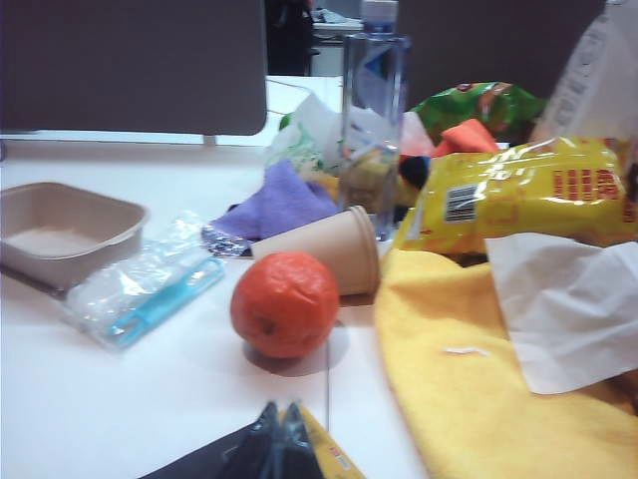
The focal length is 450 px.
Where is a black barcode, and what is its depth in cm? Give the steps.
Position in the image: (460, 199)
Endpoints: (445, 202), (473, 203)
Span in pixels = √((473 − 445)² + (203 − 202)²) = 28 px
Physical span ≈ 2.5 cm
Distance = focal length × physical span / span in pixels = 450 × 2.5 / 28 = 40.2 cm
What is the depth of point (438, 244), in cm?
41.2
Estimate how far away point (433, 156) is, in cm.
57.2
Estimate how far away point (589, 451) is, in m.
0.271
